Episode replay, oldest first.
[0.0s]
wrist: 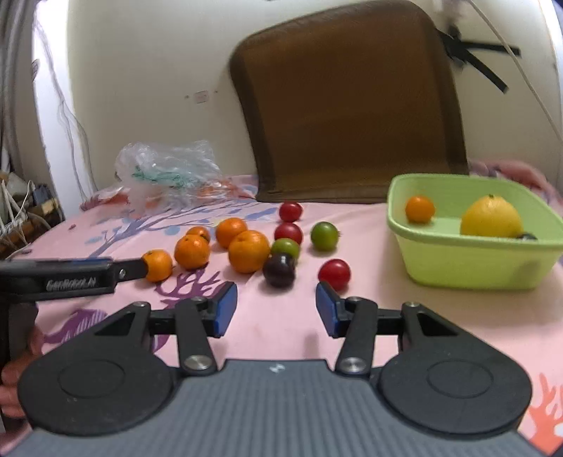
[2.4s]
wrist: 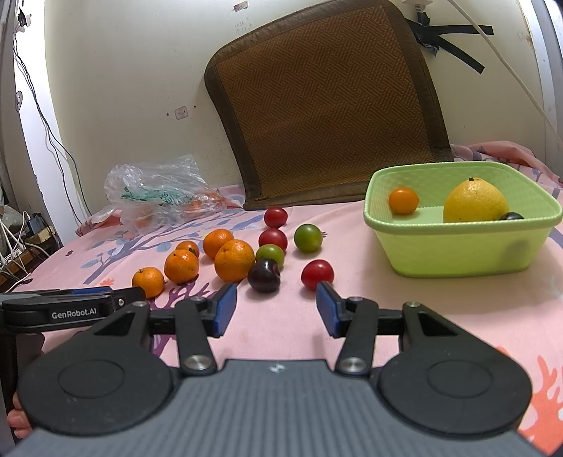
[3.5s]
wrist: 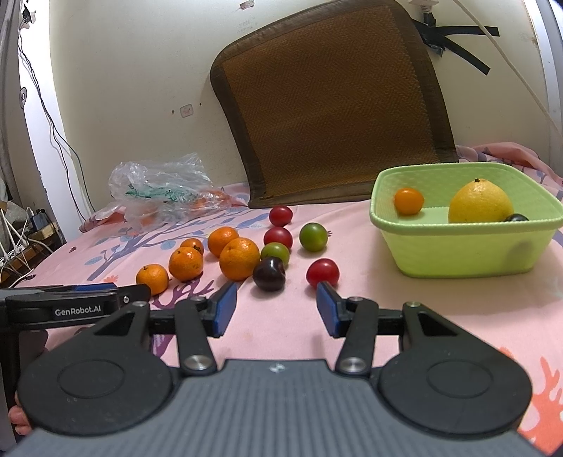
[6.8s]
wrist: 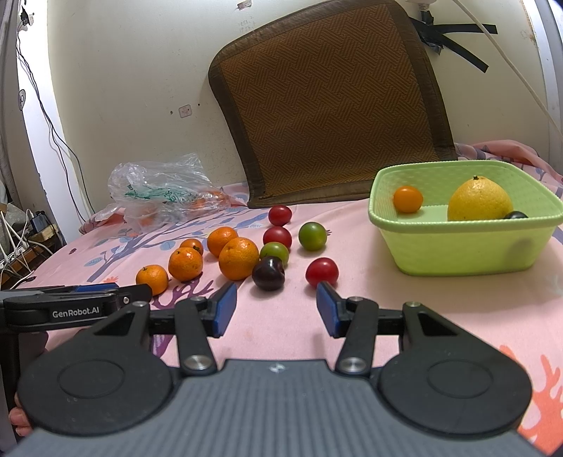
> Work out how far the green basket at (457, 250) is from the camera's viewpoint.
147 mm.
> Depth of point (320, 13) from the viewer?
329 mm.
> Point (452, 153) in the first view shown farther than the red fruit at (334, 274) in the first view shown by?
159 mm.
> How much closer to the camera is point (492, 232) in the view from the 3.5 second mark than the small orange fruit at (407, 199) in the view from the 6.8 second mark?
142 mm.
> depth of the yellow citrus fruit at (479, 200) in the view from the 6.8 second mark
157 mm.
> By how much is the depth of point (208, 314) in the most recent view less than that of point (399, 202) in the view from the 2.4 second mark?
178 mm.
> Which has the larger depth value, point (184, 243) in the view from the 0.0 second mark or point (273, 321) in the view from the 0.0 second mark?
Point (184, 243) in the view from the 0.0 second mark.
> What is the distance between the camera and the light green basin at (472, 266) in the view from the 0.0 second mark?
145 mm.
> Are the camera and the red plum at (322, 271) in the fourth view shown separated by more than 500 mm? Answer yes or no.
No.
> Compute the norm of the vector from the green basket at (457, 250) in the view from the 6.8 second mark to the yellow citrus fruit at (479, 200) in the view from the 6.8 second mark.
50 mm.
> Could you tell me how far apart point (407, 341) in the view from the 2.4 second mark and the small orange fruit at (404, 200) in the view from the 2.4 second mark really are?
235 mm.
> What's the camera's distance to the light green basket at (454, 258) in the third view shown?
152 mm.
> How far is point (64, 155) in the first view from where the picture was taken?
664 mm.
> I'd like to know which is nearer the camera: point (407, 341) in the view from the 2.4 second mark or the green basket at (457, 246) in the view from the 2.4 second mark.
Point (407, 341) in the view from the 2.4 second mark.
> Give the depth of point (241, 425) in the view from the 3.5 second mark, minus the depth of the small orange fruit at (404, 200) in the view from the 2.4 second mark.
-230 mm.
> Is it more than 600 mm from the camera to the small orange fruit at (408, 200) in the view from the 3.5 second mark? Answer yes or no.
No.
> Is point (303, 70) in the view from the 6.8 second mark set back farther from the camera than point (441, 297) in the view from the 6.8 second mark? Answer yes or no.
Yes.
